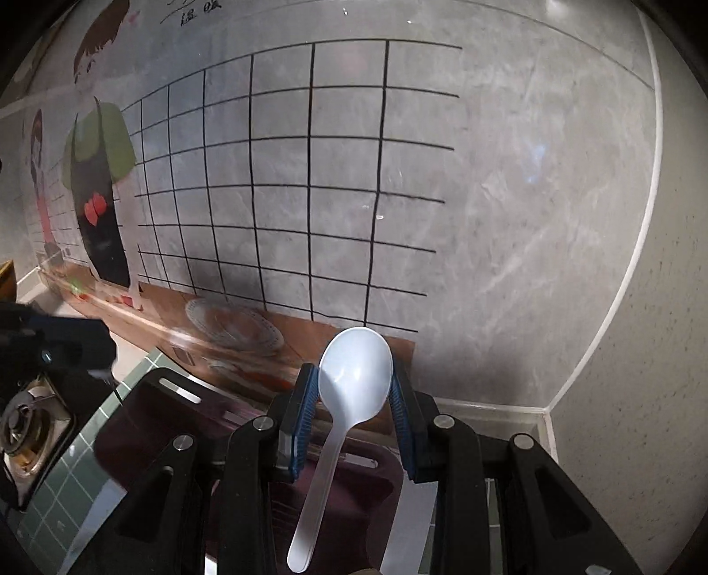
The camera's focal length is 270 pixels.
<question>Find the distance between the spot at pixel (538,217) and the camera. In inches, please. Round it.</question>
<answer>5 in</answer>
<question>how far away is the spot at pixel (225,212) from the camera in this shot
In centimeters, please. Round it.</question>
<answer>17 cm</answer>
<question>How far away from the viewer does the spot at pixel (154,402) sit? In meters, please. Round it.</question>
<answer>0.14 m</answer>
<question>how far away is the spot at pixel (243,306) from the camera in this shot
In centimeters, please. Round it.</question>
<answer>22 cm</answer>
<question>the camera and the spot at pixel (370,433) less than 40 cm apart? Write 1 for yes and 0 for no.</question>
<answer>1</answer>
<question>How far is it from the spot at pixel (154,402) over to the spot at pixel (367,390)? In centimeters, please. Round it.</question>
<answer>15 cm</answer>
